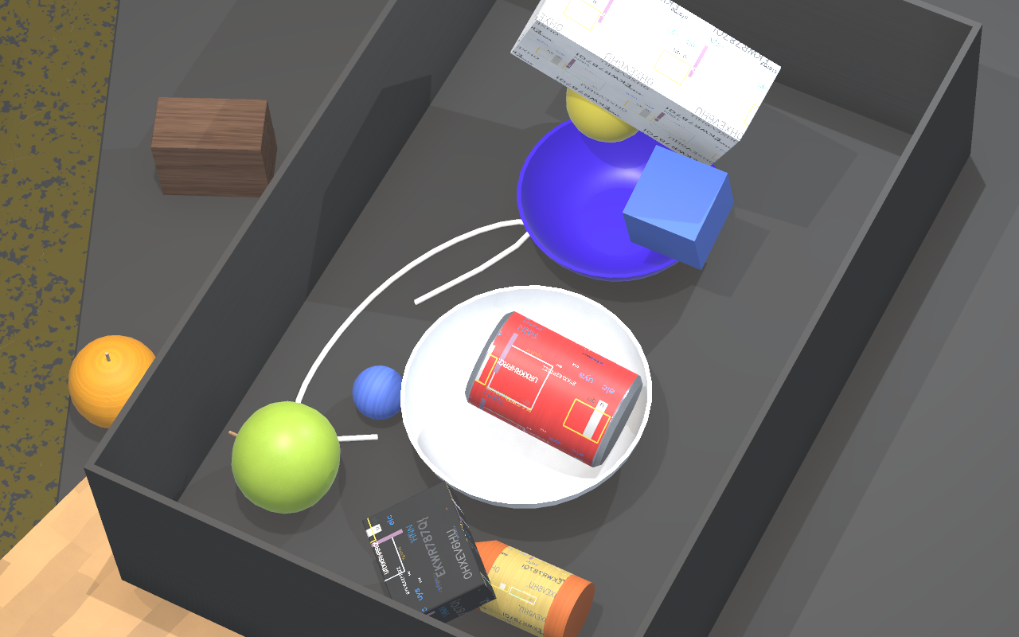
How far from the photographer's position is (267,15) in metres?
2.827

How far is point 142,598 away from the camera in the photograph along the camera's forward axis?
2.564m

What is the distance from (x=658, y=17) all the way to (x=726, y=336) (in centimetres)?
25.8

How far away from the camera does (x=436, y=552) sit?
248.5cm

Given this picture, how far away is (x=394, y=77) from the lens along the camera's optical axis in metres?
2.671

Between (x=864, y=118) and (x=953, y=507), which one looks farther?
(x=864, y=118)

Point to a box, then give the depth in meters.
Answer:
(430, 555), 2.485 meters

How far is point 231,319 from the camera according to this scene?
2.557m

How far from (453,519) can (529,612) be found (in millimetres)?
84

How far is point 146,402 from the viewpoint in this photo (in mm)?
2472

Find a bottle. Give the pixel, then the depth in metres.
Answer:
[534, 592], 2.489 metres

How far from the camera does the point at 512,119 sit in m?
2.755

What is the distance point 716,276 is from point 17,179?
115.5cm

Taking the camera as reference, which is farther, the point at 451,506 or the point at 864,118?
the point at 864,118

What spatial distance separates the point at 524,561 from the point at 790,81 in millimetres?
477

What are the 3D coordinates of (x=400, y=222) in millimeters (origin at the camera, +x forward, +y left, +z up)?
(2712, 83, 73)

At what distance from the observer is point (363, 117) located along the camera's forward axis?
2.644 metres

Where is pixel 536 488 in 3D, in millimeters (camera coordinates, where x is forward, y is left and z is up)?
(2578, -20, -123)
